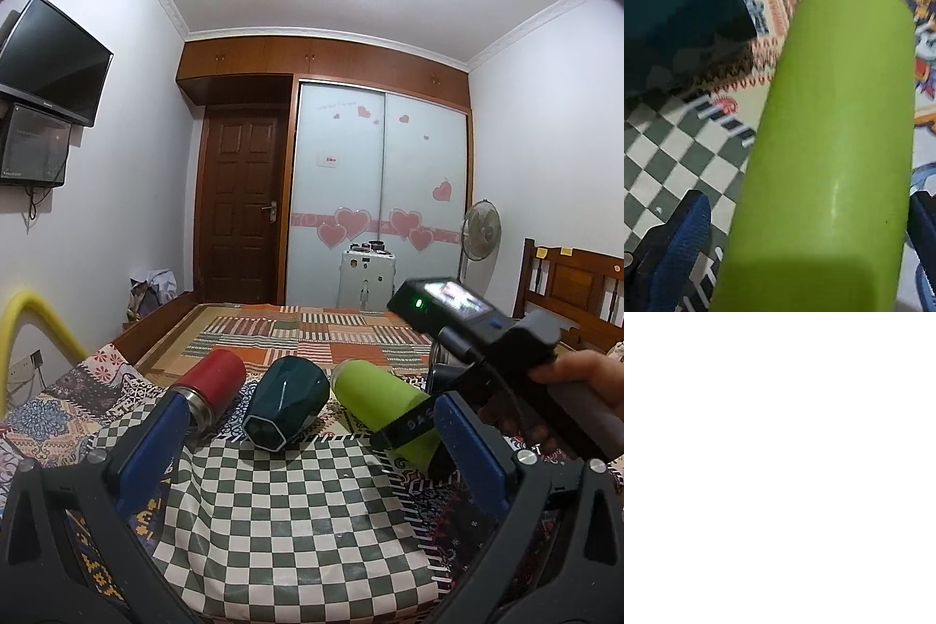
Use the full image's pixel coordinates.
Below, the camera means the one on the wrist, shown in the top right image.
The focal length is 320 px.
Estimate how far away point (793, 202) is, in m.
0.09
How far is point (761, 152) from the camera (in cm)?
10.1
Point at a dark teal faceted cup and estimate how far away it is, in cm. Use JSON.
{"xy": [661, 33], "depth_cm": 12.1}
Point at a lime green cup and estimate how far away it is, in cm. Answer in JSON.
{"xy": [831, 167], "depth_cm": 8.9}
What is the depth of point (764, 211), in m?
0.09
